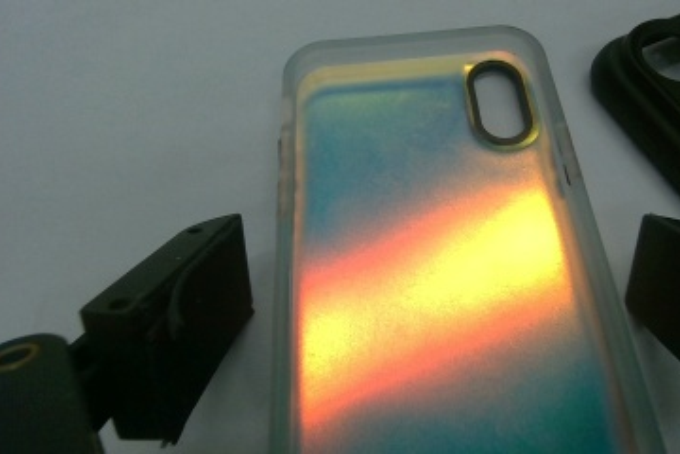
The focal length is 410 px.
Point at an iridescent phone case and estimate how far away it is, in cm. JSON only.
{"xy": [439, 263], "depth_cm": 10.1}
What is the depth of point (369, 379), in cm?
9.1
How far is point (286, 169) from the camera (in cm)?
11.3
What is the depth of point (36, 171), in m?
0.113
